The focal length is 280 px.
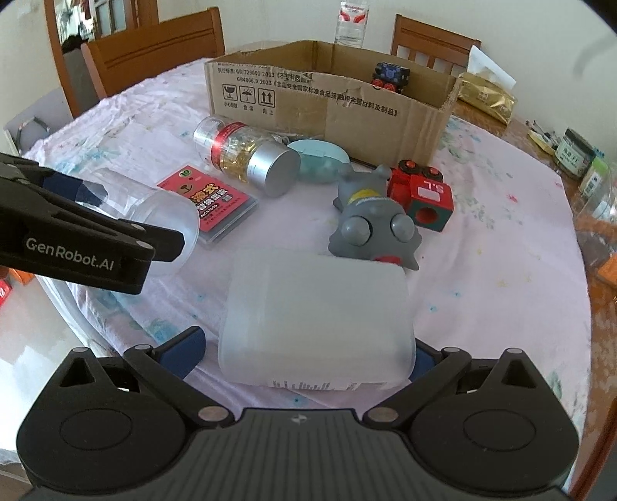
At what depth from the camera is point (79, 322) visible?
14.5 cm

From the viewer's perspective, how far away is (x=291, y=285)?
0.12 m

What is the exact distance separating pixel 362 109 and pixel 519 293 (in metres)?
0.19

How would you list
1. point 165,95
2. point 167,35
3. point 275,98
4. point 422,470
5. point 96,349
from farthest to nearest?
point 167,35 > point 165,95 > point 275,98 > point 96,349 > point 422,470

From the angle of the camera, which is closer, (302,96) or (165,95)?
(302,96)

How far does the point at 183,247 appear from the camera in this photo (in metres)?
0.15

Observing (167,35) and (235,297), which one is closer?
(235,297)

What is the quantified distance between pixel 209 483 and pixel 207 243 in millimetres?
166

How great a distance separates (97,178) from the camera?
0.16m

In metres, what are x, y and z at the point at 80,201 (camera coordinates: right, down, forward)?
(-0.159, -0.046, 0.162)

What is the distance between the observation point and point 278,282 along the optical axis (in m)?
0.12

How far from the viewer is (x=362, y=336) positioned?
11.1 cm

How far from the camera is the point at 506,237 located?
207 mm

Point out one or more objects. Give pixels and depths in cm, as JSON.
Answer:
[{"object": "frosted tub", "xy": [316, 316], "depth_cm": 11.4}]

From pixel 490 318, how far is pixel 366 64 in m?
0.41

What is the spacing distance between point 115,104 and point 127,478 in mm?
525

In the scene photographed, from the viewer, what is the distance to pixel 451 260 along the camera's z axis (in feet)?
0.62

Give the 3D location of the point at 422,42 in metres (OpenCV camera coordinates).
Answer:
(0.526, -0.942, 0.860)
